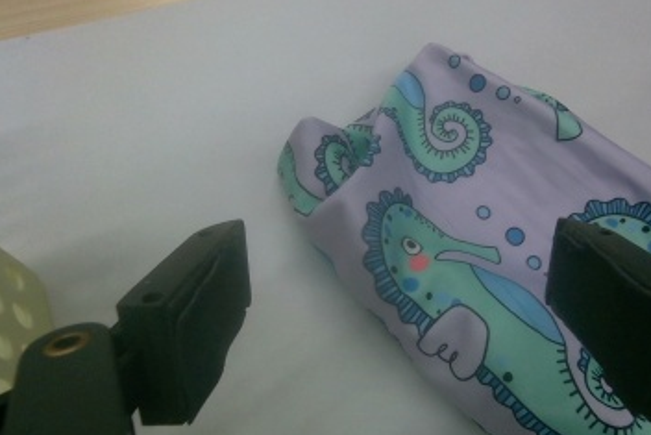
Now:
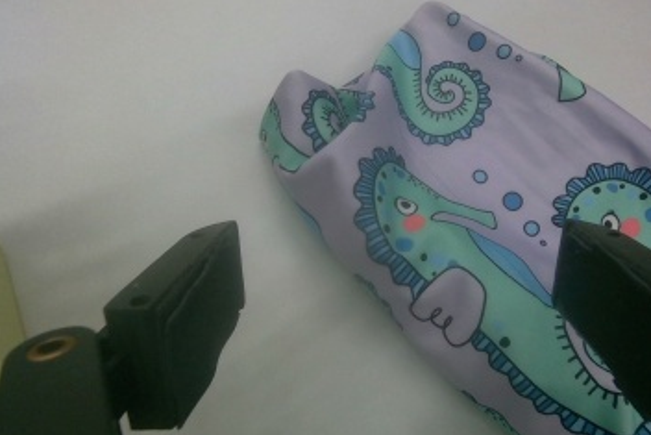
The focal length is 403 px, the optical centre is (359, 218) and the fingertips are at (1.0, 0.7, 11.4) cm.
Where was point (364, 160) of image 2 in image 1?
[371, 204]
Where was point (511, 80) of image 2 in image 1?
[511, 120]
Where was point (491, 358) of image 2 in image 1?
[495, 391]
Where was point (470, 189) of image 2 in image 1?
[474, 226]
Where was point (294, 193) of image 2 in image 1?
[309, 234]
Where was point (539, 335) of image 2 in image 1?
[541, 370]
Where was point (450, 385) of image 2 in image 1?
[460, 414]
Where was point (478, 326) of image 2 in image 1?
[482, 362]
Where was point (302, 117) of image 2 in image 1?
[315, 162]
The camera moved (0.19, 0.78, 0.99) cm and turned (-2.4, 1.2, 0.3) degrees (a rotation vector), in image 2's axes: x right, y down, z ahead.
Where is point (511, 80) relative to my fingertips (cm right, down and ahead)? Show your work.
In image 1: (511, 120)
Lens distortion: small
Corrected for the turn = (511, 120) rotated by (2.4, -1.2, -0.3) degrees = (503, 102)
Disparity in y = 102 - 80 = 22 px
Pixels from centre = 102 - 218 = -116 px
Depth = (focal length * move down - pixels from centre * move ahead) / disparity = (403 * 0.78 - (-116) * 0.99) / 22 = (314.34 - (-114.84)) / 22 = 429.18 / 22 = 19.5 cm
Right of the camera = (x - centre x) * depth / focal length = (511 - 359) * 19.5 / 403 = 7.4 cm
Down from the camera = (y - centre y) * depth / focal length = (80 - 218) * 19.5 / 403 = -6.7 cm
From the fingertips = (right, down, depth) - fingertips = (7.4, -6.7, 19.5) - (1.0, 0.7, 11.4) = (6.4, -7.4, 8.1) cm
Between the fingers? no
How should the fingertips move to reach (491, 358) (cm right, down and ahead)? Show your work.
In image 1: (495, 391)
Lens distortion: small
Corrected for the turn = (495, 391) rotated by (2.4, -1.2, -0.3) degrees = (484, 370)
Disparity in y = 370 - 358 = 12 px
Pixels from centre = 370 - 218 = 152 px
Depth = (focal length * move down - pixels from centre * move ahead) / disparity = (403 * 0.78 - 152 * 0.99) / 12 = (314.34 - 150.48) / 12 = 163.86 / 12 = 13.7 cm
Right of the camera = (x - centre x) * depth / focal length = (491 - 359) * 13.7 / 403 = 4.5 cm
Down from the camera = (y - centre y) * depth / focal length = (358 - 218) * 13.7 / 403 = 4.8 cm
From the fingertips = (right, down, depth) - fingertips = (4.5, 4.8, 13.7) - (1.0, 0.7, 11.4) = (3.5, 4.1, 2.3) cm
Between the fingers? no
